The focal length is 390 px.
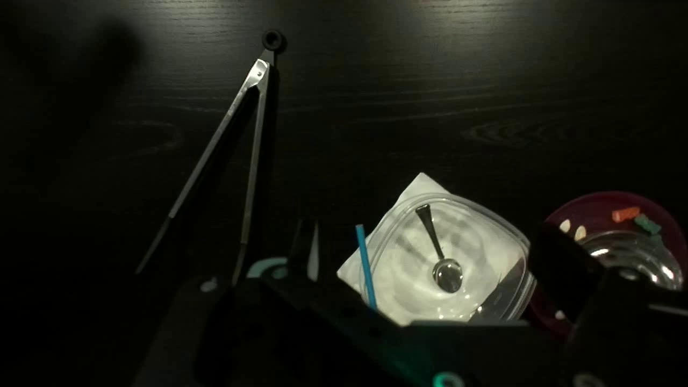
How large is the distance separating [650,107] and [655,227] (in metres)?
0.136

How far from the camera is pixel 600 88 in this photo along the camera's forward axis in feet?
1.452

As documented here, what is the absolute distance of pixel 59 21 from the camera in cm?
46.2

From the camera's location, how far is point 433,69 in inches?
17.69

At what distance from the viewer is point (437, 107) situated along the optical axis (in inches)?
17.98

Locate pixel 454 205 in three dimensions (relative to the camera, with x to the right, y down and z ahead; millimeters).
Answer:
(126, 13, 462)

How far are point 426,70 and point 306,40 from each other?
141 mm

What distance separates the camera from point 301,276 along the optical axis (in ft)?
0.389

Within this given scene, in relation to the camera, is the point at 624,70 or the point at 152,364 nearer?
the point at 152,364

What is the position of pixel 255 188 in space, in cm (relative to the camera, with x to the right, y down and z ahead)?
(-11.2, -0.7, 48.4)

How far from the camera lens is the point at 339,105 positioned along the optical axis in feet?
1.513

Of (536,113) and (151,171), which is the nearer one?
(536,113)

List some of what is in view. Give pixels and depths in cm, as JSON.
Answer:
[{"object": "spoon", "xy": [448, 275], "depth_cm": 47.3}, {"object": "tub", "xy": [487, 247], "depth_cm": 47.8}]

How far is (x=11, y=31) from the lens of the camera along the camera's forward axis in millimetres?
468

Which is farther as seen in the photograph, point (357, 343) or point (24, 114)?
point (24, 114)

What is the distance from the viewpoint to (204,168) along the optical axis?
47.9cm

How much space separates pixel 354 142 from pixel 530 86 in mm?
209

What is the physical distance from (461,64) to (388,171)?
5.78 inches
